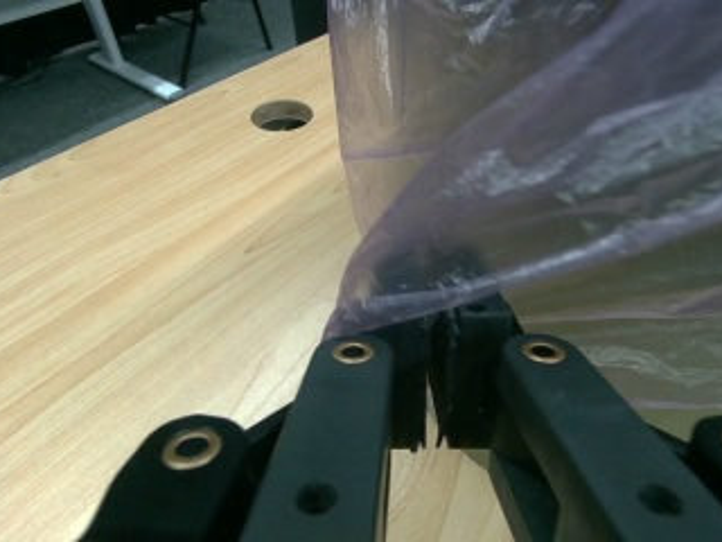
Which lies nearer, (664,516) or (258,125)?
(664,516)

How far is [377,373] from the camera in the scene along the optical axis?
7.0cm

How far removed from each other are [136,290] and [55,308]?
0.134ft

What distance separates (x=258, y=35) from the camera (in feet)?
6.829

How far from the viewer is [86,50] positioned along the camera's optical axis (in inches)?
76.05

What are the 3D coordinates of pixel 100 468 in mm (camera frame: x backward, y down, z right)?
(-206, 82, -108)

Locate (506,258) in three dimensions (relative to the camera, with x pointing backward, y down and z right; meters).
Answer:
(-0.089, -0.002, 0.027)

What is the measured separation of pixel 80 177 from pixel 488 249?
1.115ft

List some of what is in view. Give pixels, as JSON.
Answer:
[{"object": "bag", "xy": [623, 193]}]

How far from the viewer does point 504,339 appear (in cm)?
7.9

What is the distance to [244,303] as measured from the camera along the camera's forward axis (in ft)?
0.871

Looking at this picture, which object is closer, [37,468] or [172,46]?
[37,468]

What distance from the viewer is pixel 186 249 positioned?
29.4 cm

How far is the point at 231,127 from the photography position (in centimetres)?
38.6

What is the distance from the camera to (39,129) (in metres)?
1.571

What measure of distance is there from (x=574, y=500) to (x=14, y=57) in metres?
2.270

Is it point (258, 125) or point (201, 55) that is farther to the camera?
point (201, 55)

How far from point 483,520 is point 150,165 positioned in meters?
0.308
